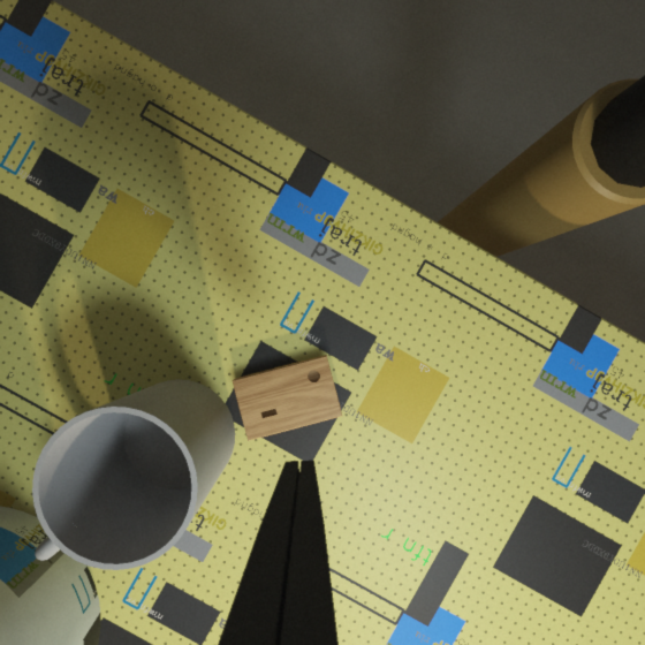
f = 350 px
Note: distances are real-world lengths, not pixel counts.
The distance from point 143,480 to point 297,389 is 13 centimeters.
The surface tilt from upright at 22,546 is 9 degrees.
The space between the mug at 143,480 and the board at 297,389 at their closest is 1 centimeter.
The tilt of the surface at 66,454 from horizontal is 90 degrees.
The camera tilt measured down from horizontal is 89 degrees.
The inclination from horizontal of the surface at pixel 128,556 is 89 degrees.
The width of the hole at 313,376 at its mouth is 1 centimeter.
